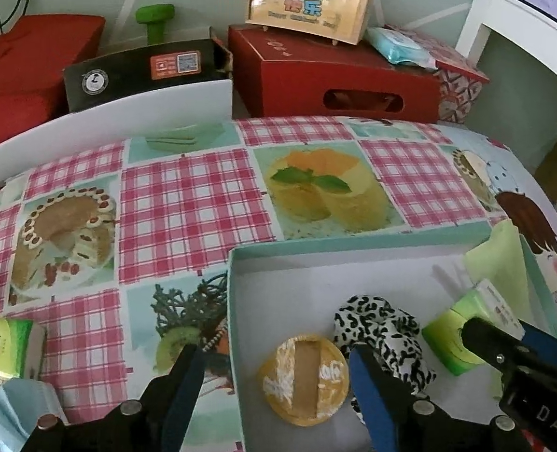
Does the light green cloth @ (x=498, y=262) fall at a range of less than 0.37 meters from the camera? Answer yes or no.
Answer:
yes
Tell me: the green tissue pack @ (x=450, y=338) or the black box @ (x=146, y=74), which is nearer the camera? Use a full sentence.
Answer:
Out of the green tissue pack @ (x=450, y=338) and the black box @ (x=146, y=74), closest to the camera is the green tissue pack.
How much farther than the black-and-white spotted scrunchie @ (x=382, y=329) is pixel (x=77, y=70) from the camera? (Unit: metres) Use a full sentence.
Answer:
Relative to the camera, pixel (x=77, y=70) is deeper than the black-and-white spotted scrunchie @ (x=382, y=329) by 0.093 meters.
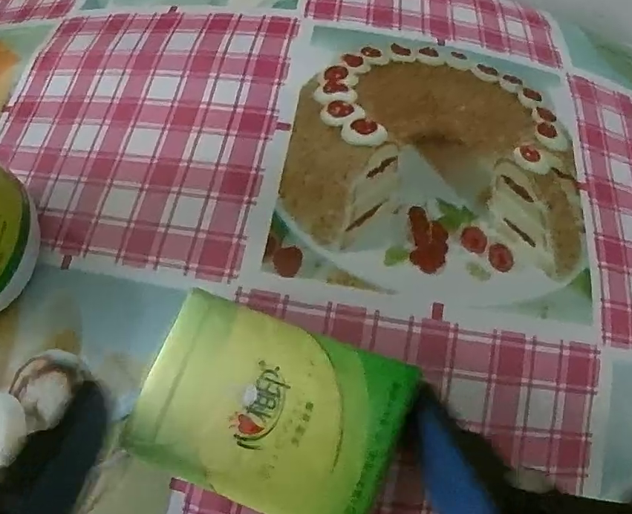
Does pixel (x=516, y=0) fall at a range of less than 0.6 meters from the camera? Answer yes or no.
Answer:
yes
Tell me: the green tissue pack @ (x=275, y=418) or the checked tablecloth @ (x=179, y=114), which is nearer the camera? Use a full sentence.
Answer:
Out of the green tissue pack @ (x=275, y=418) and the checked tablecloth @ (x=179, y=114), closest to the camera is the green tissue pack.
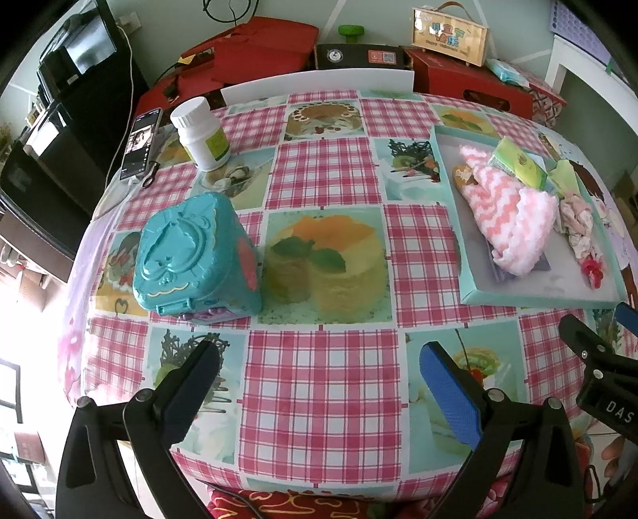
Does the white pill bottle @ (x=201, y=133) fall at a range of less than 0.49 meters from the camera? Answer yes or no.
Answer:
yes
Tell me: the teal plastic box @ (x=194, y=260) or the phone @ (x=140, y=144), which is nearer the camera? Use a full sentence.
Answer:
Out of the teal plastic box @ (x=194, y=260) and the phone @ (x=140, y=144), closest to the camera is the teal plastic box.
